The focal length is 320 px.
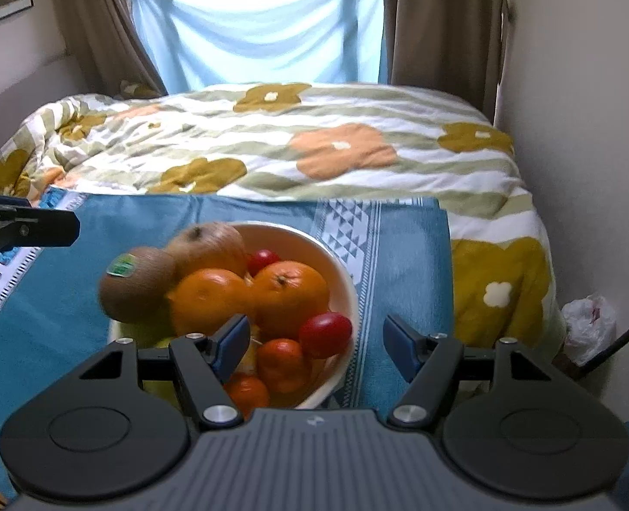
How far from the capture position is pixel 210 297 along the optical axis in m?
0.19

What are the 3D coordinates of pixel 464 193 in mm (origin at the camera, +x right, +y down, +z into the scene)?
(326, -132, 639)

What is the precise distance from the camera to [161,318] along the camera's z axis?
8.01 inches

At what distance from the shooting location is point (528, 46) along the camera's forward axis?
74.3 cm

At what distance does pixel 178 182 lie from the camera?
788mm

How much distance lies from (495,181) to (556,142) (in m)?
0.35

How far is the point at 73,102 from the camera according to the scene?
1049 millimetres

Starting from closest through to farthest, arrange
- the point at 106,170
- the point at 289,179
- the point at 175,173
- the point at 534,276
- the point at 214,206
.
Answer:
the point at 214,206
the point at 534,276
the point at 289,179
the point at 175,173
the point at 106,170

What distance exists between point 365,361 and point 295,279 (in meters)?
0.08

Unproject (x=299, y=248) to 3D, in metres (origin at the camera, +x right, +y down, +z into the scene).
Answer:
(-0.013, -0.007, 0.285)

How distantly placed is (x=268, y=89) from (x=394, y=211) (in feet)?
3.38

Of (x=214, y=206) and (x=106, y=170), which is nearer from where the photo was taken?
(x=214, y=206)

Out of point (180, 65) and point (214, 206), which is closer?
point (214, 206)

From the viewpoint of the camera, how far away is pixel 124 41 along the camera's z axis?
121.1 centimetres

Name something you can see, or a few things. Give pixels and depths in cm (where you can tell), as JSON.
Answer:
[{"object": "green sticker", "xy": [121, 266], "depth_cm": 18.9}, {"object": "white bowl", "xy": [344, 276], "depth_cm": 25.1}, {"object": "flowered quilt", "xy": [309, 150], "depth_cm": 81.2}, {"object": "white plastic bag", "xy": [588, 324]}, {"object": "blue cloth", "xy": [401, 272], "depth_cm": 28.6}, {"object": "brown apple", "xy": [207, 248], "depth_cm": 23.7}]

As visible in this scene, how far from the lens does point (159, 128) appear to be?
101.3cm

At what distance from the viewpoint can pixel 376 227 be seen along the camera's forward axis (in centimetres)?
33.1

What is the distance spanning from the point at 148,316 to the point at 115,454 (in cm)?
17.6
